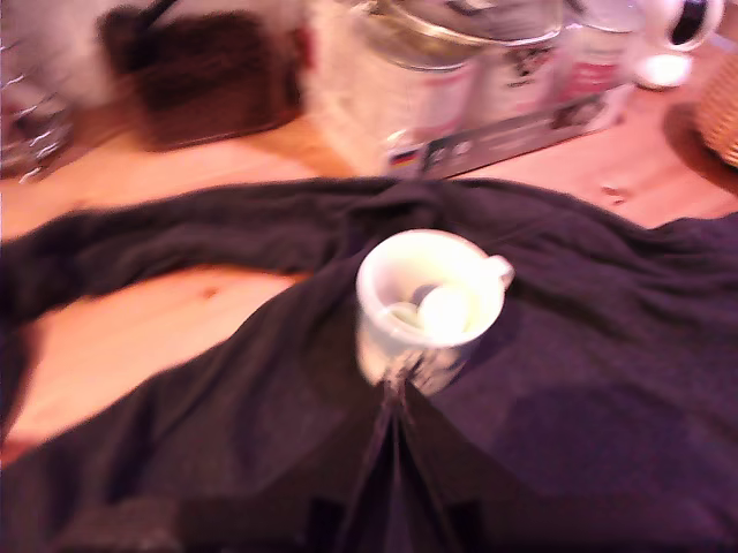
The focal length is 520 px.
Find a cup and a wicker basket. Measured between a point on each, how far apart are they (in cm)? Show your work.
Cup: at (413, 262), depth ~ 32.6 cm
Wicker basket: at (718, 103), depth ~ 54.2 cm
Difference in the image plane ~ 37.7 cm
Depth difference = 54.2 - 32.6 = 21.6 cm
Distance = sqrt(difference in the image plane**2 + depth difference**2) = sqrt(37.7**2 + 21.6**2) = 43.4 cm
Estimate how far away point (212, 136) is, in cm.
48.0
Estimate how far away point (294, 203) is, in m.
0.42
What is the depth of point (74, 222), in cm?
35.9
